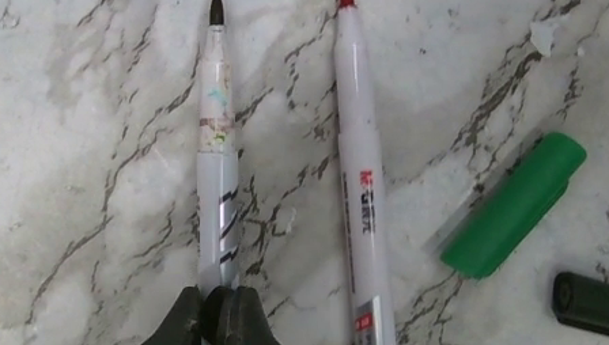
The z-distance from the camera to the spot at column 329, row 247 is 15.5 cm.
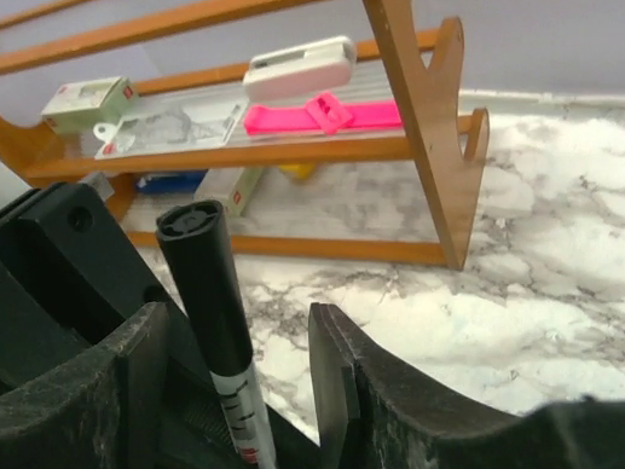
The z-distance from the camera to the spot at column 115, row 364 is 9.4 cm.
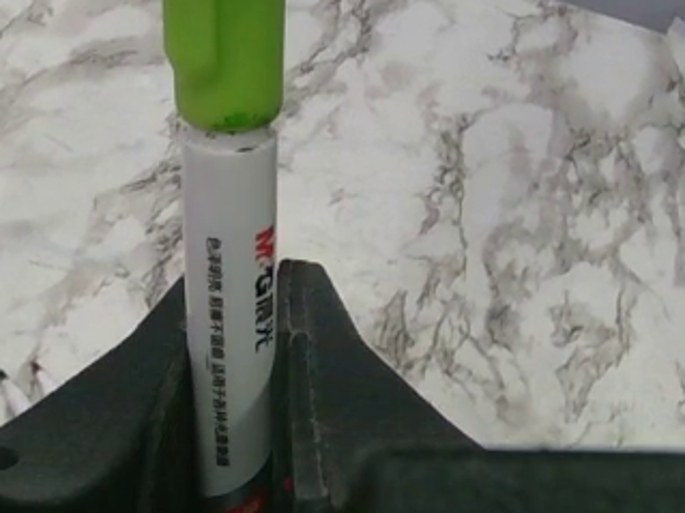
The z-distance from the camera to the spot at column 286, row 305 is 12.0 cm.
